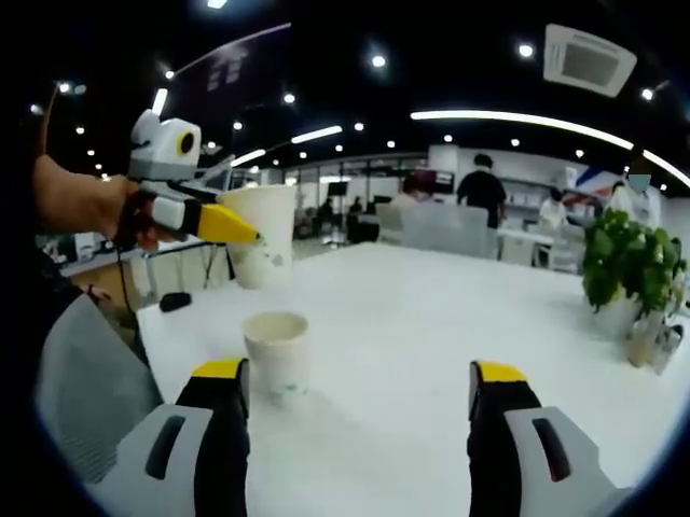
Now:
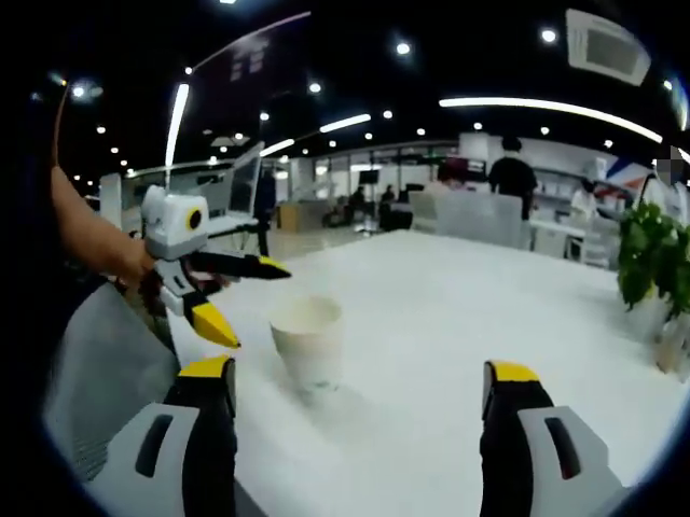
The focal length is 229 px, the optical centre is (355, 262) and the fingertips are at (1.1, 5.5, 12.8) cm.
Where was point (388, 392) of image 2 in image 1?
[358, 398]
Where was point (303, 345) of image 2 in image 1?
[274, 352]
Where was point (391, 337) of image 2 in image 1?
[359, 346]
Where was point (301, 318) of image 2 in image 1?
[271, 327]
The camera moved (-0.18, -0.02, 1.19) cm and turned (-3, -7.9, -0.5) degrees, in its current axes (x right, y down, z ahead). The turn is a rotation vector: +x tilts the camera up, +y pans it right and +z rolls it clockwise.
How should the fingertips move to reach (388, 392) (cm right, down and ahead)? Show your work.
Same point in image 1: (358, 398)
Lens distortion: too large to triangulate
Depth ≈ 24.1 cm
Right of the camera ≈ 3.9 cm
Down from the camera ≈ 15.6 cm
Offset = (right, down, depth) - fingertips = (3.9, 15.6, 24.1) - (1.1, 5.5, 12.8) = (2.8, 10.1, 11.3) cm
Between the fingers? no
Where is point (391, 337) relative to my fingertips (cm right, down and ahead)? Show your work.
Same point in image 1: (359, 346)
Lens distortion: small
Without the rotation = (359, 346) rotated by (3, 7.9, 0.5) degrees = (390, 334)
Disparity in y = 334 - 337 = -3 px, too small to triangulate
Depth ≈ 35.3 cm
Right of the camera ≈ 5.8 cm
Down from the camera ≈ 12.2 cm
Offset = (right, down, depth) - fingertips = (5.8, 12.2, 35.3) - (1.1, 5.5, 12.8) = (4.7, 6.7, 22.5) cm
Between the fingers? no
